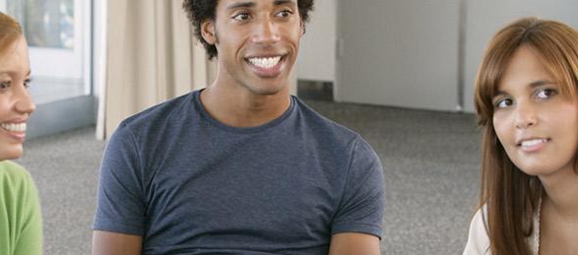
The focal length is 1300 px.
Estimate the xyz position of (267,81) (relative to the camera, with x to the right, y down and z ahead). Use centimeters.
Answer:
(-4, -9, 242)

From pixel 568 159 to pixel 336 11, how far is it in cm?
761

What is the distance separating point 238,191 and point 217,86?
0.22 m

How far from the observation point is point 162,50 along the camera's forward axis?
756cm

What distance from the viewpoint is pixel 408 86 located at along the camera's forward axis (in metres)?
9.44

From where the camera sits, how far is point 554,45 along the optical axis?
2.10m

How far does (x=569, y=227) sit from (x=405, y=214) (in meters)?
3.43

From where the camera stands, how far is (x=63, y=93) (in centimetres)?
775

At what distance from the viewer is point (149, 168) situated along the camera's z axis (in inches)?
94.9

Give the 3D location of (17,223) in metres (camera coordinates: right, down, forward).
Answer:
(-0.45, 0.16, 2.13)

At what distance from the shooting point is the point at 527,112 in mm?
2075

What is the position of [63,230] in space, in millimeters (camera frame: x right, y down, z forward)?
(-884, 406, 5074)

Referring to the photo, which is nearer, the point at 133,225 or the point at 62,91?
the point at 133,225

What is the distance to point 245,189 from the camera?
2.39m

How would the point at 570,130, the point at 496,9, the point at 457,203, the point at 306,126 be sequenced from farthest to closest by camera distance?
the point at 496,9 → the point at 457,203 → the point at 306,126 → the point at 570,130

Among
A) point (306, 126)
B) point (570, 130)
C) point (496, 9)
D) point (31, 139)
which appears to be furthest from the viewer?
point (496, 9)

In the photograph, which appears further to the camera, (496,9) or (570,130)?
(496,9)

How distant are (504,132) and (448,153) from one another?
17.2 ft

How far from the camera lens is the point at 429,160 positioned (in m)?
7.03

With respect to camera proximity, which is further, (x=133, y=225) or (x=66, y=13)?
(x=66, y=13)

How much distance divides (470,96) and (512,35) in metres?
7.09

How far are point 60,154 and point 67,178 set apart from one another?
71 centimetres

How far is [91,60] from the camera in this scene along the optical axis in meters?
7.98
